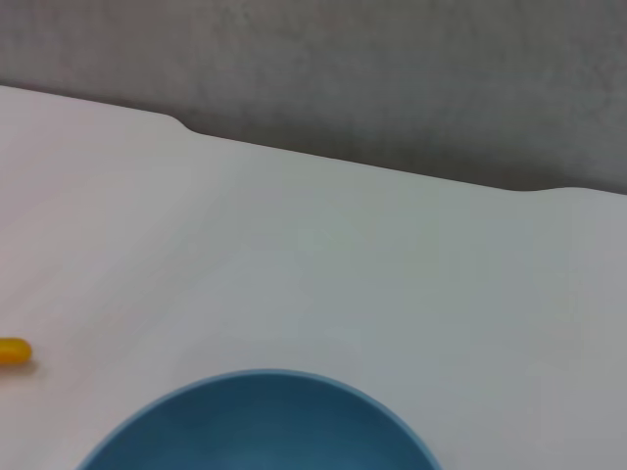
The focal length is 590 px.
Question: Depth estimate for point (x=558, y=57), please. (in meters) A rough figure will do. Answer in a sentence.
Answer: Seen from the camera, point (x=558, y=57) lies at a depth of 0.47 meters.

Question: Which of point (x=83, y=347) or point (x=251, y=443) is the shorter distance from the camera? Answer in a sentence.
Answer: Comparing how far point (x=83, y=347) and point (x=251, y=443) are from the camera, the nearer is point (x=251, y=443).

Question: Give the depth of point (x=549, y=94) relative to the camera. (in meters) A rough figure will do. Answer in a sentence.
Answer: From the look of it, point (x=549, y=94) is 0.50 meters from the camera.

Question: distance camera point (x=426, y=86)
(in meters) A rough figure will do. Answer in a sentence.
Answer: The camera depth at point (x=426, y=86) is 0.53 meters.

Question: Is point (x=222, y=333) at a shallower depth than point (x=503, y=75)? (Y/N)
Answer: Y

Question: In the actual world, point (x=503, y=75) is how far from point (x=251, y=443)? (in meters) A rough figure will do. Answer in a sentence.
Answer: The segment joining point (x=503, y=75) and point (x=251, y=443) has a length of 0.36 meters.

